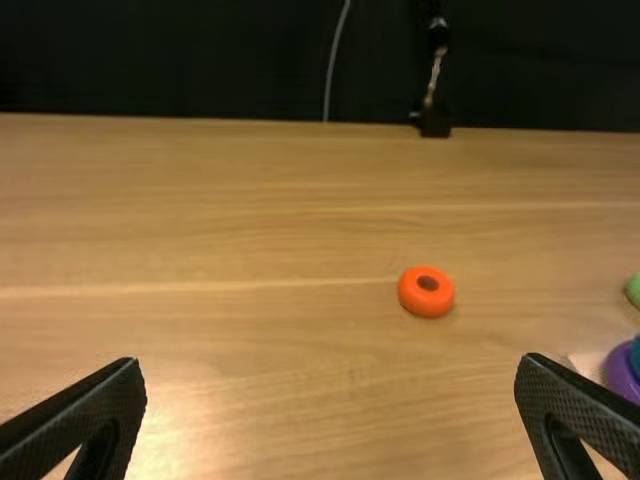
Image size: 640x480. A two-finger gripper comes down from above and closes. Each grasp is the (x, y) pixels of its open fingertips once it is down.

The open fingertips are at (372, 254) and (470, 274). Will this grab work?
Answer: No

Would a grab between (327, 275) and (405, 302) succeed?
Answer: No

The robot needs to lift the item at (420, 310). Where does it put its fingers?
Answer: [[383, 283], [464, 312]]

